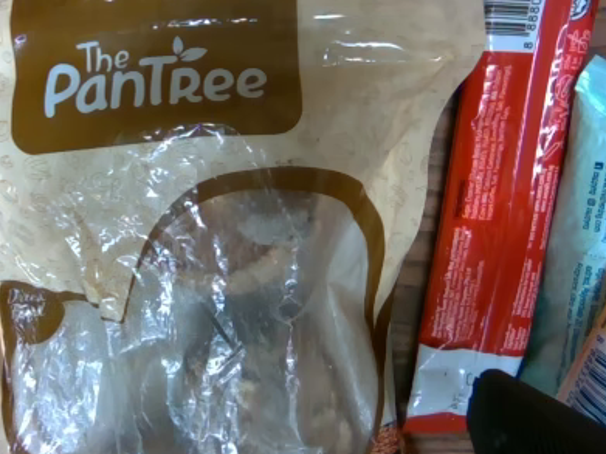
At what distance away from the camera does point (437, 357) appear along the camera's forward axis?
15.5 centimetres

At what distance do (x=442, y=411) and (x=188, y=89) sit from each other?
0.400 feet

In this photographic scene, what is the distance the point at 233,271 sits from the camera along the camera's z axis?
122 millimetres

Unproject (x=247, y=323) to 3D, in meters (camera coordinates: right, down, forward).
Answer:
(-0.014, 0.024, 0.126)

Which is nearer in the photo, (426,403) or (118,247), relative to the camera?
(118,247)

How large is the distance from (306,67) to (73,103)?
2.15 inches

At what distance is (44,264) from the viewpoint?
0.12m

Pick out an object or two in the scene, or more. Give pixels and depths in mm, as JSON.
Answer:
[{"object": "teal packet", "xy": [602, 188], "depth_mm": 127}, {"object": "red packet", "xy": [499, 182], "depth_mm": 138}, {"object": "tan pouch", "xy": [160, 165], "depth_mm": 114}]

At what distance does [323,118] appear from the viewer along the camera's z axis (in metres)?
0.12

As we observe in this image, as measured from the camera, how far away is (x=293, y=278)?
0.409 ft

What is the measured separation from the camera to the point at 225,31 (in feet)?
0.36

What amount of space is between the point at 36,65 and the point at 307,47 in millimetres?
64

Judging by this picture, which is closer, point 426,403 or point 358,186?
point 358,186

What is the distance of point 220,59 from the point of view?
112mm

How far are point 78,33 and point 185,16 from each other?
0.083ft

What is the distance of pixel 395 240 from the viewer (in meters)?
0.14

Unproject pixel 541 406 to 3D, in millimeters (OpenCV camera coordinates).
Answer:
(35, 27, 82)
